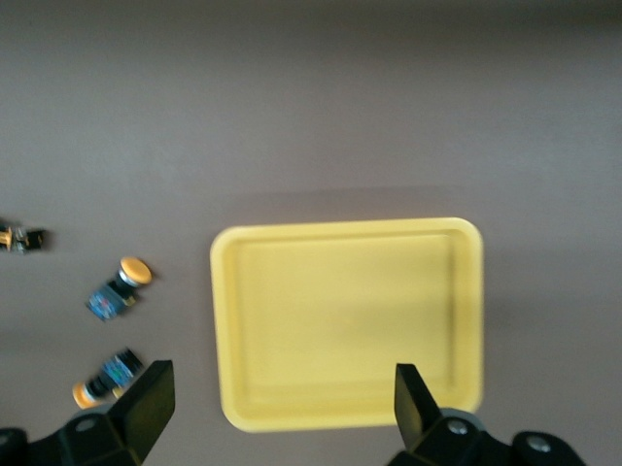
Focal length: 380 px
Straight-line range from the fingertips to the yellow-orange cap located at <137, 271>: 0.370 meters.
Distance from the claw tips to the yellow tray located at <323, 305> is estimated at 0.334 meters.
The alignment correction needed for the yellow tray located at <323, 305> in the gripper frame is 0.027 meters right and 0.072 meters down.
